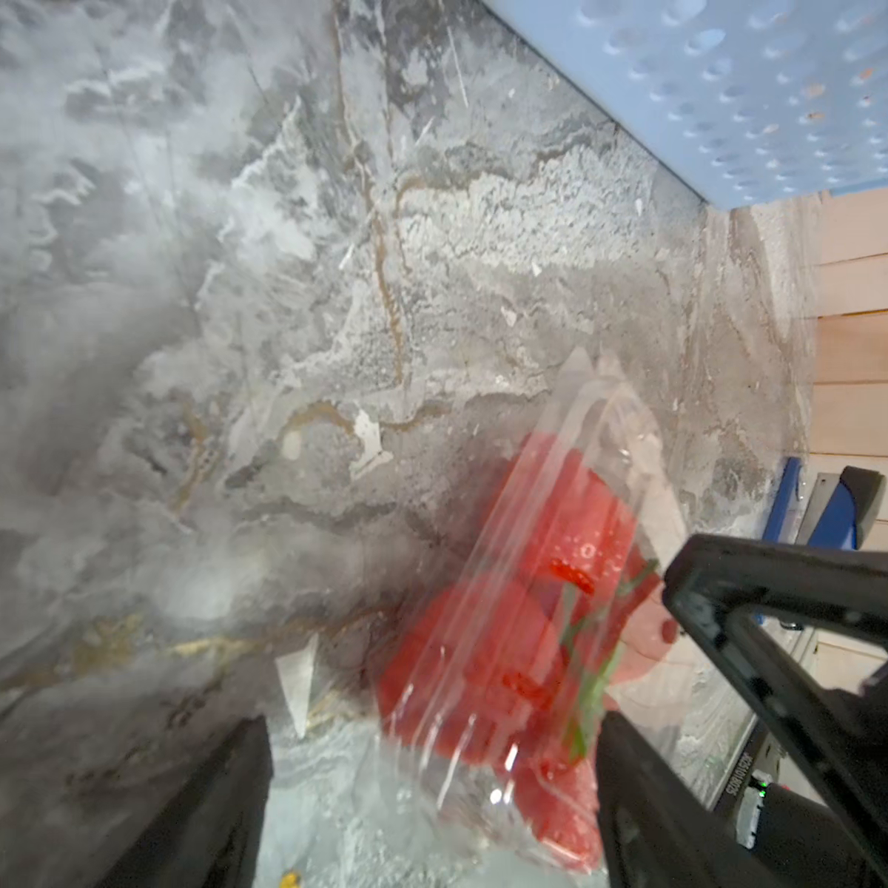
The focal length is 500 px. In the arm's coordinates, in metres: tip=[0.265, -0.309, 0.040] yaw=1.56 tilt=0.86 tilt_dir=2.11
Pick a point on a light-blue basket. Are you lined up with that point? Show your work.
Light-blue basket: at (776, 97)
Spot straight below the gripper: (354, 687)
Gap right in the image ≈ 0.117 m
Gap up in the image ≈ 0.146 m
Image right, in the arm's axes = (cos(yaw), sin(yaw)) = (cos(1.56), sin(1.56)) = (0.011, 1.000)
Image up, in the arm's axes = (-sin(yaw), cos(yaw)) = (-1.000, 0.011)
Move = gap right · image right + gap up · image up = 0.117 · (0.011, 1.000) + 0.146 · (-1.000, 0.011) = (-0.145, 0.119) m
Target = tip + move = (0.265, -0.309) + (-0.145, 0.119) = (0.120, -0.190) m
Length of the move = √((-0.145)² + 0.119²) = 0.188 m
Lined up (within 0.02 m)? 0.188 ≥ 0.02, so no
